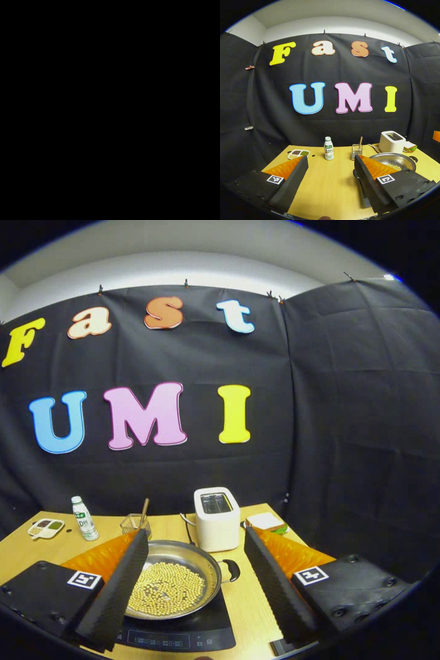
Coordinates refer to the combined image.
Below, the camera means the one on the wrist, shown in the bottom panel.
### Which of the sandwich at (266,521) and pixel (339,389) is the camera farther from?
Looks like pixel (339,389).

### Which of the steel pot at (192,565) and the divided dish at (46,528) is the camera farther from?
Looks like the divided dish.

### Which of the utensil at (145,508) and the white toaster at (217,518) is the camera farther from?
Looks like the utensil.

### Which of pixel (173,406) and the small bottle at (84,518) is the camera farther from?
Looks like pixel (173,406).

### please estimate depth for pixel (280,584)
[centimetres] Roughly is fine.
That's 6 cm.

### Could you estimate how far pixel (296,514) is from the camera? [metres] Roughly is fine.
1.09 m, roughly.

